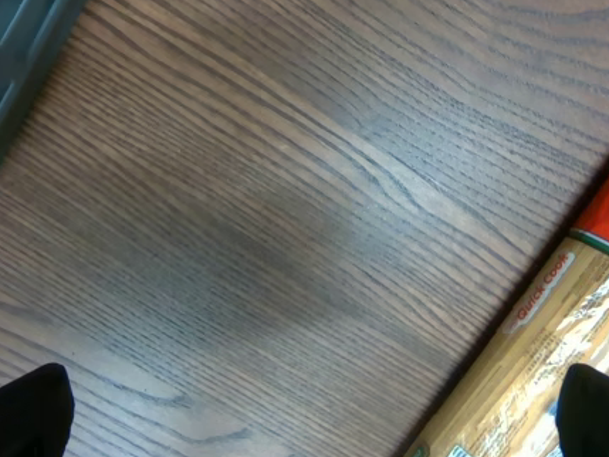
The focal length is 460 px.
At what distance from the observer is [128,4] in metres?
0.21

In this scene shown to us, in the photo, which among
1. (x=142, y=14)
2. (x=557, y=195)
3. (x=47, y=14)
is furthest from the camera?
(x=557, y=195)

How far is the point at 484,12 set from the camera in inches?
8.72

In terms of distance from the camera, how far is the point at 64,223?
227 mm

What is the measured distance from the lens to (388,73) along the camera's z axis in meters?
0.22

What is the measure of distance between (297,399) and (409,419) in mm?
63

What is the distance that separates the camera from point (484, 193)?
0.771ft

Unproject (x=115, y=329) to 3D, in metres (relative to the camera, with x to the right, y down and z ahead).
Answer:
(-0.097, 0.052, 0.236)

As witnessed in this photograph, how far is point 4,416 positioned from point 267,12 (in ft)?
0.65

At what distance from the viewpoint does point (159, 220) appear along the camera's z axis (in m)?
0.23

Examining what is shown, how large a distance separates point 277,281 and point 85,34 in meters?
0.15

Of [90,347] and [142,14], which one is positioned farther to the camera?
[90,347]

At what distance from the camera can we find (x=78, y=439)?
244 millimetres

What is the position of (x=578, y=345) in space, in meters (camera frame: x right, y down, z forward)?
(0.132, 0.057, 0.219)

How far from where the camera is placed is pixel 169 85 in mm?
220

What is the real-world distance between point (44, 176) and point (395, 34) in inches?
7.22

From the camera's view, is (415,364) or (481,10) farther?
(415,364)

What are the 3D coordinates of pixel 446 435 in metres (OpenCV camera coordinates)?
(0.072, 0.105, 0.232)

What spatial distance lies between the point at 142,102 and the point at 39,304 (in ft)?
0.38

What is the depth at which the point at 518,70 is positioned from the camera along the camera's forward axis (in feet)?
0.74

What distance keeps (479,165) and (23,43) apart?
0.21 metres

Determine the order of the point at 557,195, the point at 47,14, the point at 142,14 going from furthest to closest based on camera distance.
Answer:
the point at 557,195, the point at 142,14, the point at 47,14
